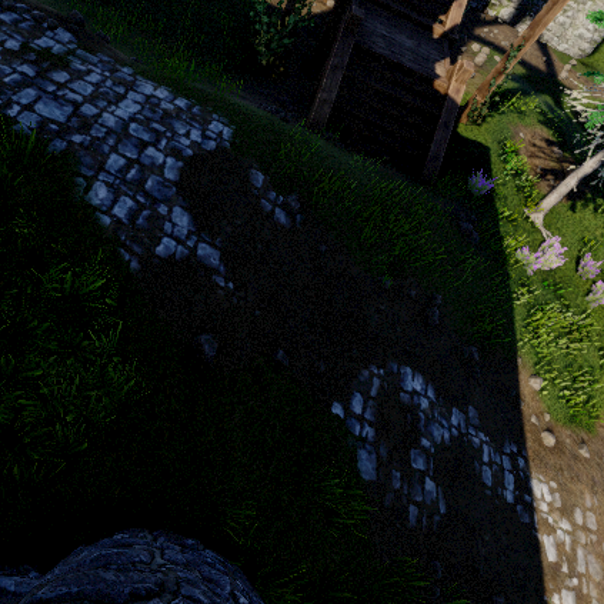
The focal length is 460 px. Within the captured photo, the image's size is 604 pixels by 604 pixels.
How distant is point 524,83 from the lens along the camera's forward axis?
1806 cm

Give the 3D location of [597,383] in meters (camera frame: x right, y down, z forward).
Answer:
(6.89, 1.94, 11.81)

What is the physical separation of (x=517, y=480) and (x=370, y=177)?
6.42 metres

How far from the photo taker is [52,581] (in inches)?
92.6

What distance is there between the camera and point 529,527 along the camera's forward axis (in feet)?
28.4

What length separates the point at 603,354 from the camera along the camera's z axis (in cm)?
1233

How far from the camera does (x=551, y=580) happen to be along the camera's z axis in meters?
8.45

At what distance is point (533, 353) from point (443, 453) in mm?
4120

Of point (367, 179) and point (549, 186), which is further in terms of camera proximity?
point (549, 186)

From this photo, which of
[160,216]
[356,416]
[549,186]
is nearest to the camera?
[160,216]

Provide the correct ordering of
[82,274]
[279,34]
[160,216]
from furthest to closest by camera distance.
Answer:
1. [279,34]
2. [160,216]
3. [82,274]

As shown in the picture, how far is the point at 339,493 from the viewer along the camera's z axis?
18.8 ft

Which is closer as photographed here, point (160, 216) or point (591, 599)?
point (160, 216)

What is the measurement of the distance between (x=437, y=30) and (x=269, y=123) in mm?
8024

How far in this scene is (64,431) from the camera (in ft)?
13.5

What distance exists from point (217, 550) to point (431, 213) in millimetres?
8115

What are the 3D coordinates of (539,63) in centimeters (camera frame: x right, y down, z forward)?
(946, -973, 2012)

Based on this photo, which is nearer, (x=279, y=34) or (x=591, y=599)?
(x=591, y=599)

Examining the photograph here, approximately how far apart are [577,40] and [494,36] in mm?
5890

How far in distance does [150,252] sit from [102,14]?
32.5ft

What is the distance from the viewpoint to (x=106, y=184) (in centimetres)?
547

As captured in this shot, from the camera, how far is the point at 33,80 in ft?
18.9

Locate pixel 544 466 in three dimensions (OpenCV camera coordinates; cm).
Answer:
(466, 322, 958)
